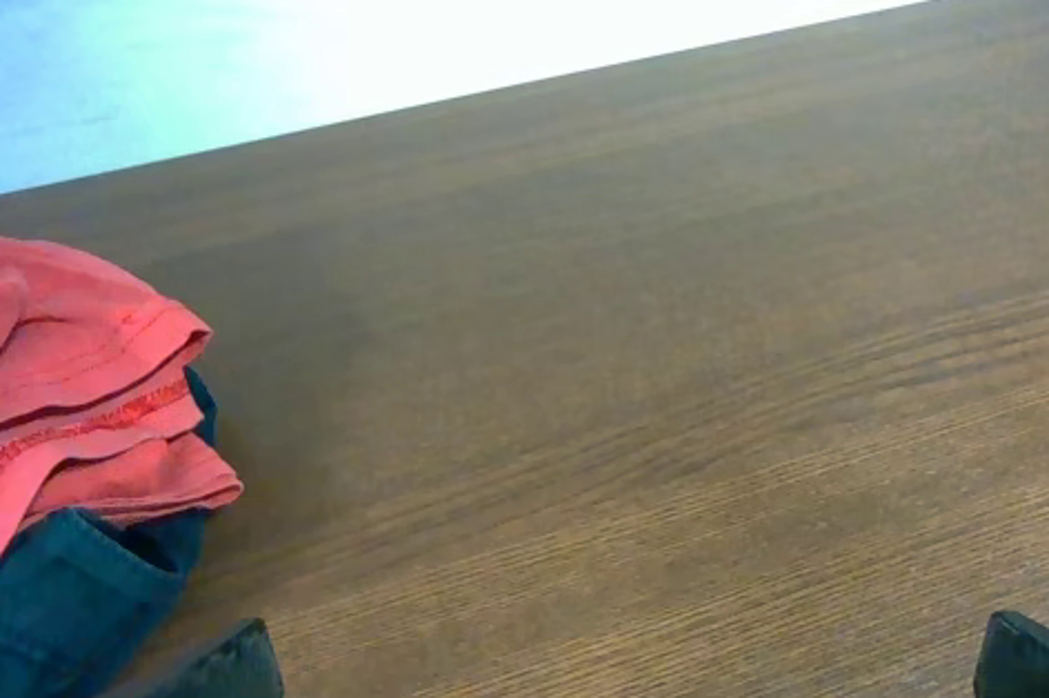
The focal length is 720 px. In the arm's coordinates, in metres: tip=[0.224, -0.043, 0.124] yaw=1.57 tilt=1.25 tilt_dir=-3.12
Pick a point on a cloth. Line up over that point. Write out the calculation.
Cloth: pixel (70, 345)
Spot straight below the gripper: below the image
Error right in the image ≈ -0.184 m
Error up in the image ≈ 0.131 m
Image right, in the arm's axes = (cos(yaw), sin(yaw)) = (cos(1.57), sin(1.57)) = (0.001, 1.000)
Image up, in the arm's axes = (-sin(yaw), cos(yaw)) = (-1.000, 0.001)
Move = error right × image right + error up × image up = -0.184 × (0.001, 1.000) + 0.131 × (-1.000, 0.001) = (-0.131, -0.184) m
Goal = tip + move = (0.224, -0.043) + (-0.131, -0.184) = (0.093, -0.227) m
Length of the move = √((-0.131)² + (-0.184)²) = 0.226 m
Lined up to begin with (within 0.02 m)? 0.226 ≥ 0.02, so no
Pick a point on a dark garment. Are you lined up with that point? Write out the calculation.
Dark garment: pixel (50, 627)
Spot straight below the gripper: below the image
Error right in the image ≈ -0.166 m
Error up in the image ≈ 0.051 m
Image right, in the arm's axes = (cos(yaw), sin(yaw)) = (cos(1.57), sin(1.57)) = (0.001, 1.000)
Image up, in the arm's axes = (-sin(yaw), cos(yaw)) = (-1.000, 0.001)
Move = error right × image right + error up × image up = -0.166 × (0.001, 1.000) + 0.051 × (-1.000, 0.001) = (-0.051, -0.166) m
Goal = tip + move = (0.224, -0.043) + (-0.051, -0.166) = (0.173, -0.209) m
Length of the move = √((-0.051)² + (-0.166)²) = 0.174 m
Lined up (within 0.02 m)? 0.174 ≥ 0.02, so no
